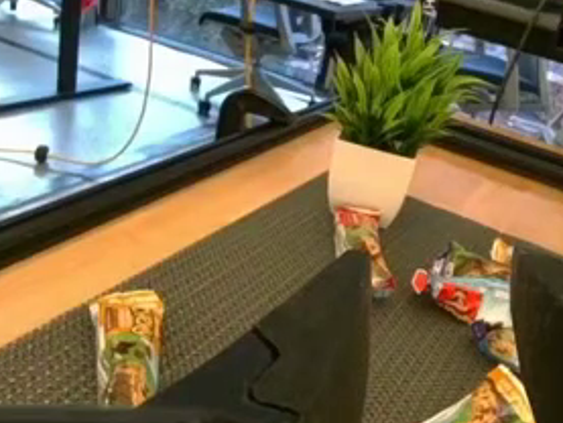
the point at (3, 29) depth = 12.6 ft
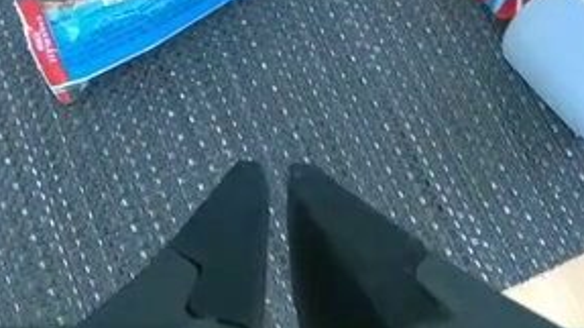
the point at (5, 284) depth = 0.8 ft
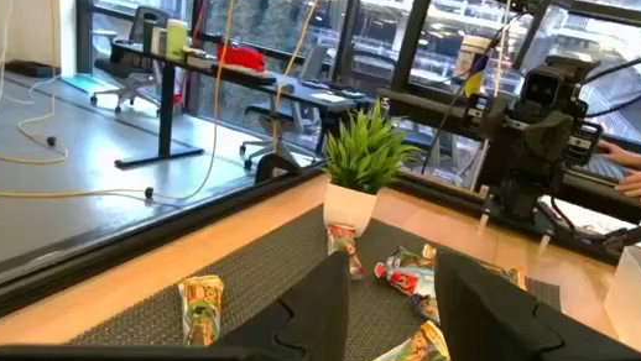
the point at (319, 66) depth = 10.5 ft
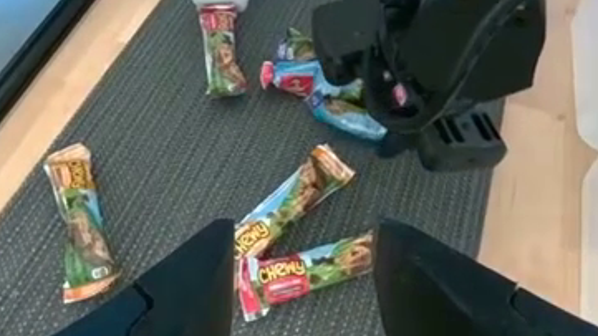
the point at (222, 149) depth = 1.5 ft
